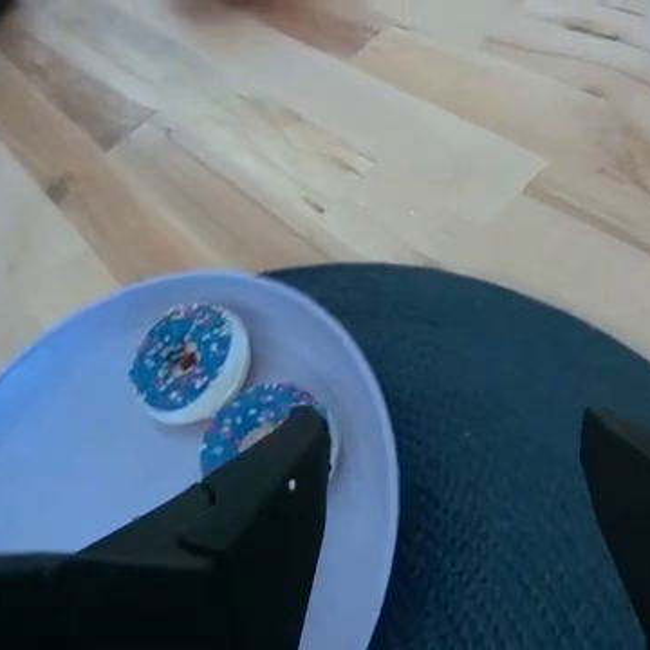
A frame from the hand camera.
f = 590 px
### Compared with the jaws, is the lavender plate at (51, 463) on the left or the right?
left

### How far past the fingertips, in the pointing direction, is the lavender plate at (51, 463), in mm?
107 millimetres

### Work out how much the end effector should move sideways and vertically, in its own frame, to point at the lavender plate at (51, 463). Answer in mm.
153 millimetres to the left / 79 millimetres down

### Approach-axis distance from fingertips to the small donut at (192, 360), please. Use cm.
10.9 centimetres

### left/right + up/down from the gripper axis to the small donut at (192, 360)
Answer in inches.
3.5 inches to the left / 1.4 inches down

